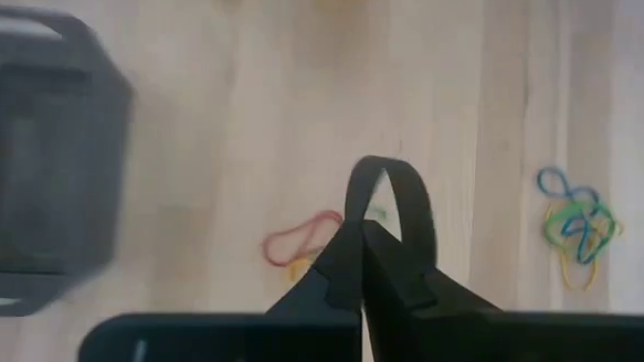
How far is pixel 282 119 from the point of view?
323 millimetres

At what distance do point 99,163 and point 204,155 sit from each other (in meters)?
0.087

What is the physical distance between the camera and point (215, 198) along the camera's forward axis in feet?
1.014

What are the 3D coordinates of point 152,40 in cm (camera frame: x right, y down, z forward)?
(-15.1, -12.6, 31.4)

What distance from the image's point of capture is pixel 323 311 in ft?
0.188

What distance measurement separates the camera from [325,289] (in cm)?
6.4

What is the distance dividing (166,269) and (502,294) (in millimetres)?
301

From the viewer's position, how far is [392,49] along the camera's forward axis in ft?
1.122

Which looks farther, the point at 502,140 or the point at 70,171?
the point at 502,140

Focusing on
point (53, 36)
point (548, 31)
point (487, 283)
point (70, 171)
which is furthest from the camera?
point (548, 31)

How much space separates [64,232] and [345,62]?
11.20 inches

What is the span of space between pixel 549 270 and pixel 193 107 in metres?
0.363

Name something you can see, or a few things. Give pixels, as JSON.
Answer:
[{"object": "black rubber band", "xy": [392, 197]}, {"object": "red band", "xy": [296, 243]}]

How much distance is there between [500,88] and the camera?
0.354 meters

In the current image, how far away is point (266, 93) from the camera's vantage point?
0.323m

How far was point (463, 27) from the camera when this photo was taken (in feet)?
1.160

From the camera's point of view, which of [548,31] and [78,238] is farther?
[548,31]

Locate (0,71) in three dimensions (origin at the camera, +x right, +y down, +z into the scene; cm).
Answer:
(-27.1, -9.3, 29.3)
